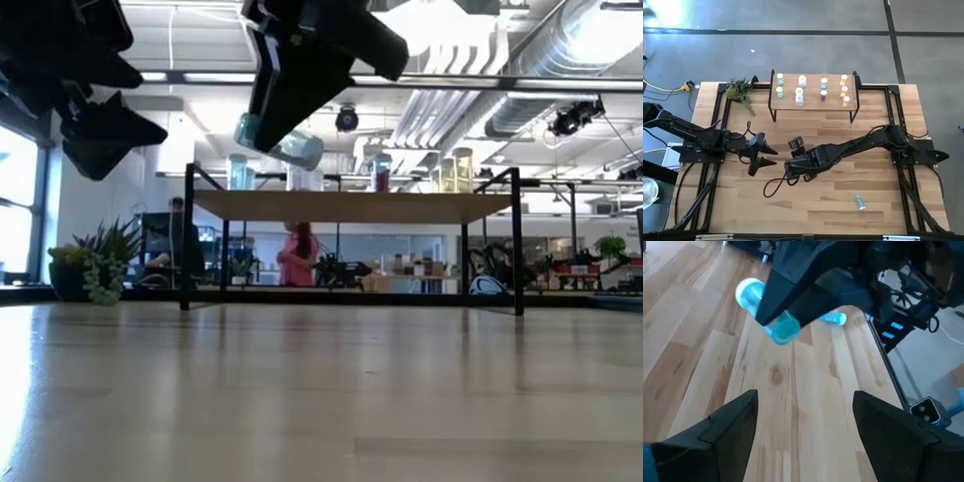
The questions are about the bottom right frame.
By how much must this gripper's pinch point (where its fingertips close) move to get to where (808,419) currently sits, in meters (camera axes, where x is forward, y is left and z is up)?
(0.186, -0.004, -0.059)

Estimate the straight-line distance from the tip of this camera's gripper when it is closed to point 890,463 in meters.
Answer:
0.045

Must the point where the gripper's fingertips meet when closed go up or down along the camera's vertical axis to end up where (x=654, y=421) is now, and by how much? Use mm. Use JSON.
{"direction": "down", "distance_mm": 40}

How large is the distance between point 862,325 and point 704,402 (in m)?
0.459

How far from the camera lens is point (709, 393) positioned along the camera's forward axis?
25.2 centimetres

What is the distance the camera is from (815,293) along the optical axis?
17.8 centimetres

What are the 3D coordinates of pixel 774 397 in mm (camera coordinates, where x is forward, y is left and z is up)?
(293, 40, -50)

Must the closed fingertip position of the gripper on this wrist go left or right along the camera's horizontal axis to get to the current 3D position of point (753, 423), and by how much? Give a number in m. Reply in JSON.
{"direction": "left", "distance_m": 0.025}

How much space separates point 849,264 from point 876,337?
0.436 metres

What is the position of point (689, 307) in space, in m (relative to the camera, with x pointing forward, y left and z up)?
(0.332, 0.180, 0.085)

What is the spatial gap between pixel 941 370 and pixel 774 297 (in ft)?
10.616

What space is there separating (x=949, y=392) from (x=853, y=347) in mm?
2601

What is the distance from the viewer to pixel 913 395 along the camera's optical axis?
7.019 feet

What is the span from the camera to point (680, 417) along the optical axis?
218 millimetres

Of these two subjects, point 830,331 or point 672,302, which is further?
point 830,331

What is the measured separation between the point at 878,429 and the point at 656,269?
17.05 inches

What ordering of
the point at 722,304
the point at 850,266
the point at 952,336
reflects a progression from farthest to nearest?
the point at 952,336 → the point at 722,304 → the point at 850,266

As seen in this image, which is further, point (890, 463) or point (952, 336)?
point (952, 336)

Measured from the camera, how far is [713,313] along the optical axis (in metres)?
0.349

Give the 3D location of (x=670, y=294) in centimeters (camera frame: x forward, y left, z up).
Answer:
(33.3, 21.3, 10.8)

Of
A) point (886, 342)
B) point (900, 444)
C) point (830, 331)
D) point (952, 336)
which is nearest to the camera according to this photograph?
point (900, 444)

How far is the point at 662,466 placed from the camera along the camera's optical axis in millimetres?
34

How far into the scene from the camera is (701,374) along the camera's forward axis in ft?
0.870

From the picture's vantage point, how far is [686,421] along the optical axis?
21.9 centimetres

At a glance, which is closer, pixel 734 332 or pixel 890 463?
pixel 890 463

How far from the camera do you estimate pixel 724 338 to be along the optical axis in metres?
0.323

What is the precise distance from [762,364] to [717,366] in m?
0.066
